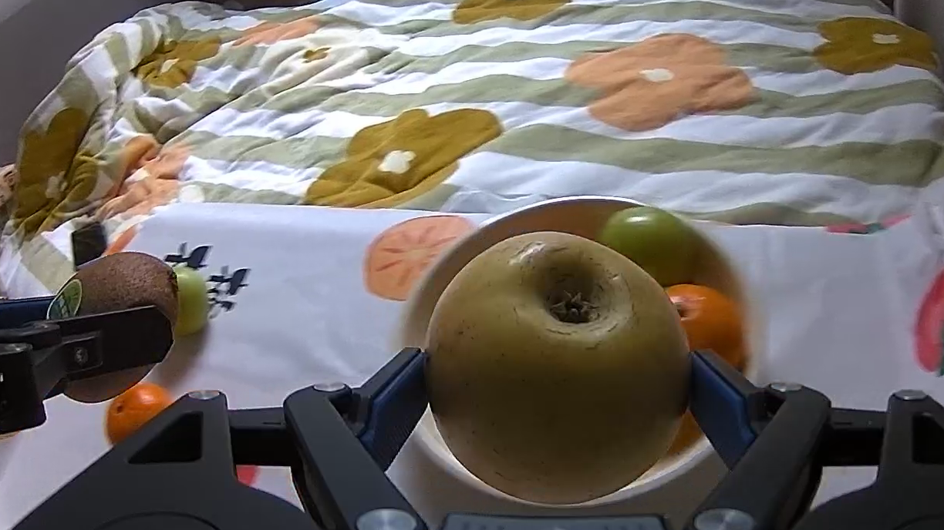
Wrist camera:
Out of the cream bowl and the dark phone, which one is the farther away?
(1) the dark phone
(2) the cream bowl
1
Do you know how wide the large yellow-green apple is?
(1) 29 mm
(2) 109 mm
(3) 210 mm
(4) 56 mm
4
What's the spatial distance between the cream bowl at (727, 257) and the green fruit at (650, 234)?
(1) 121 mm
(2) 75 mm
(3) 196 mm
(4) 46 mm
4
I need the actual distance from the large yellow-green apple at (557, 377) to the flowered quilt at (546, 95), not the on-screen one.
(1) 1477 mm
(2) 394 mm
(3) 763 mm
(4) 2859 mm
3
